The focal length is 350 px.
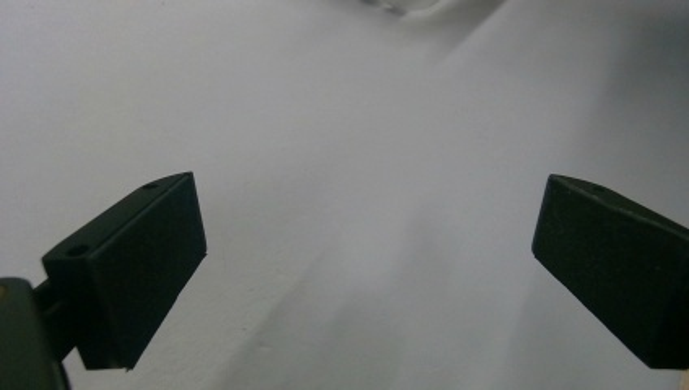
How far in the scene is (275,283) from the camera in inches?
5.56

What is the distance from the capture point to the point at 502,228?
15.8 cm

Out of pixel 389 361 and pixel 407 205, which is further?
pixel 407 205

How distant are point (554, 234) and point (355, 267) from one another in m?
0.085

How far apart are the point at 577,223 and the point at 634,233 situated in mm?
10

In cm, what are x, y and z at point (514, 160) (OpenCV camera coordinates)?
(8.8, -1.8, 18.3)

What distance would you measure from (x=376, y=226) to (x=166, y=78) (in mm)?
168

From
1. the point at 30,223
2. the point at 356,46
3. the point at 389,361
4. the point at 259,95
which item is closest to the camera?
the point at 389,361

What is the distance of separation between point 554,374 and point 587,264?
7.8cm

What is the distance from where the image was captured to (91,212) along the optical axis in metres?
0.161

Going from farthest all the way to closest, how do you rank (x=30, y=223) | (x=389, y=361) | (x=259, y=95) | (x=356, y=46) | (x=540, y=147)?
(x=356, y=46) > (x=259, y=95) > (x=540, y=147) > (x=30, y=223) > (x=389, y=361)

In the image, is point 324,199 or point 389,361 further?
point 324,199

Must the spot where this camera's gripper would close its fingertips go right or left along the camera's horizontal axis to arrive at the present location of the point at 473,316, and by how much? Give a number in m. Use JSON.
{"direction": "right", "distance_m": 0.039}

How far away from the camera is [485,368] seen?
0.123 m

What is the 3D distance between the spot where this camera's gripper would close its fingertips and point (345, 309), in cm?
4.9

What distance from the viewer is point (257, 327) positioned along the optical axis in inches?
5.14

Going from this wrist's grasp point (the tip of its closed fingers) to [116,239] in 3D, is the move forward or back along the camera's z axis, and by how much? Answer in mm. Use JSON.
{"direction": "back", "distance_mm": 47}

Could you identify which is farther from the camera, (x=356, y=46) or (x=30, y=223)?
(x=356, y=46)

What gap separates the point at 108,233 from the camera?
6.5 centimetres

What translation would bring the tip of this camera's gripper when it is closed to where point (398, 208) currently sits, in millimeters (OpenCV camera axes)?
(15, 4, 53)

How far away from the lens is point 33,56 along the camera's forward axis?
238 millimetres

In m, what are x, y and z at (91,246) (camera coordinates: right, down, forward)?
(-0.045, 0.009, 0.062)

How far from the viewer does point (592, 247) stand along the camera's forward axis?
0.067 meters

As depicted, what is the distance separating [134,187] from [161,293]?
114 mm

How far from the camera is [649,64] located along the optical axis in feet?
0.779

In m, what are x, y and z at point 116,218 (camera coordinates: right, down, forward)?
(-0.046, 0.005, 0.071)

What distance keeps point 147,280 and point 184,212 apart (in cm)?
1.9
